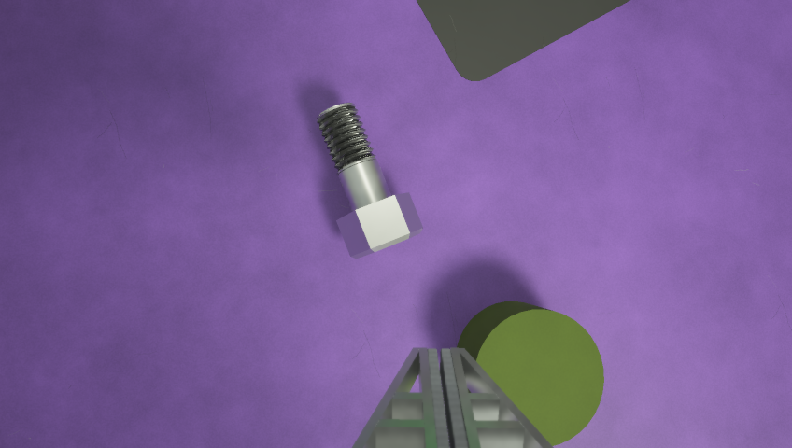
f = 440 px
how much to move the arm left or right and up or down so it lines up with the surface at <379, 187>
Answer: left 1 inch, up 1 inch
Could you work out the full three-part move from my fingertips to the bolt?
Answer: left 1 inch, up 1 inch, forward 4 inches
Verify: TCP axis passes within 1 inch of the cylinder.
Answer: nope
Relative to where the hand is now, is the surface at <60, 238> left or right?
Answer: left
In which direction and by how much should the end effector translate sideways to align with the surface at <73, 316>?
Answer: left 6 inches
